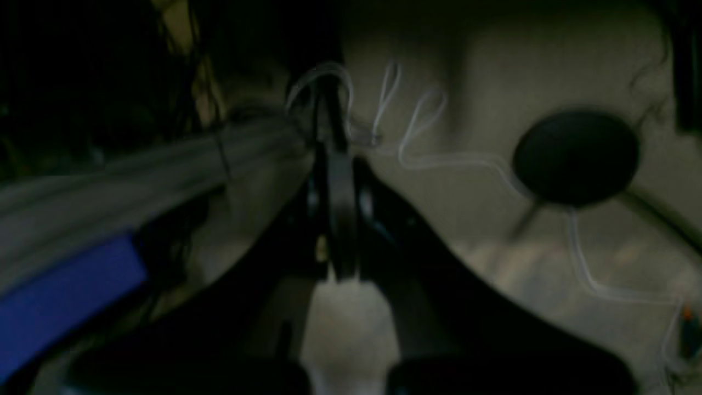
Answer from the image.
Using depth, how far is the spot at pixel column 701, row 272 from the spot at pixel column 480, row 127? 8.8 inches.
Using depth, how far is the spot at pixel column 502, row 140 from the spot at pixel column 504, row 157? 0.6 inches.
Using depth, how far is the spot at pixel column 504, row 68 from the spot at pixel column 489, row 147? 2.5 inches.
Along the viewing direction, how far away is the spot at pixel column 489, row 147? 10.1 inches.
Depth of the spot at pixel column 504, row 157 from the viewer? 10.1 inches.
